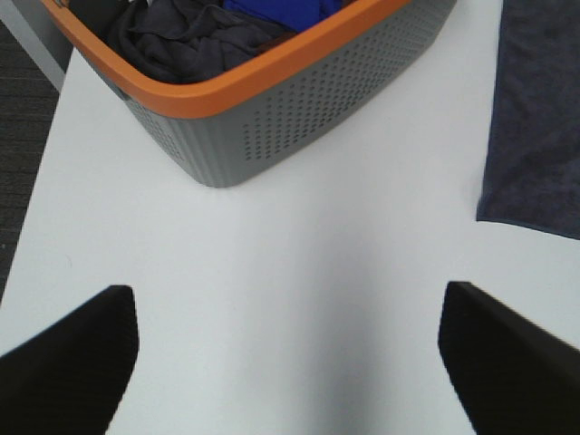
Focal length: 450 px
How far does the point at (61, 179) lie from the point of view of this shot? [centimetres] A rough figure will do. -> 45 cm
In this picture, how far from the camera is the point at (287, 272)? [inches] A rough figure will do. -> 17 in
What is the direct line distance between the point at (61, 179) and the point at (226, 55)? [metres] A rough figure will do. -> 0.21 m
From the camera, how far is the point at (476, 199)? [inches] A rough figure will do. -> 18 in
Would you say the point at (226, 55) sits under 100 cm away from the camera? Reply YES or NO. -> YES
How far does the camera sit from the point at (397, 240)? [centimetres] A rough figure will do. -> 44 cm
